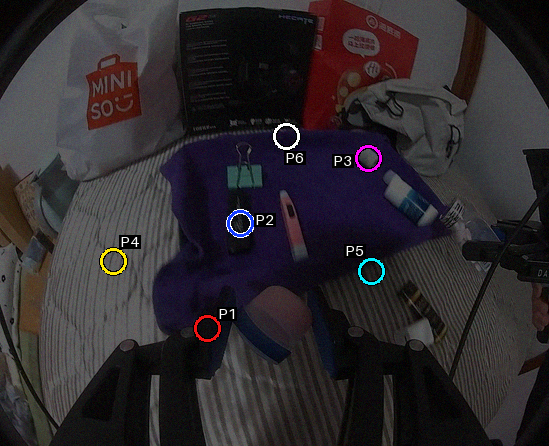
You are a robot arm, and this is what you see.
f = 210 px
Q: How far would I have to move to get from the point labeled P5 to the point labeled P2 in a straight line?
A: around 14.3 centimeters
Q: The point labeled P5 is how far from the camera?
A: around 20.0 centimeters
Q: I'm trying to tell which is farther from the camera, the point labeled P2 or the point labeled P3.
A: the point labeled P3
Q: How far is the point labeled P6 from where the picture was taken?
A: around 28.0 centimeters
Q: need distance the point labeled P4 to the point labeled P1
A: around 18.5 centimeters
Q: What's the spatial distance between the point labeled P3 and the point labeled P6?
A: around 13.0 centimeters
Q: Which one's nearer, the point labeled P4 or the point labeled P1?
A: the point labeled P1
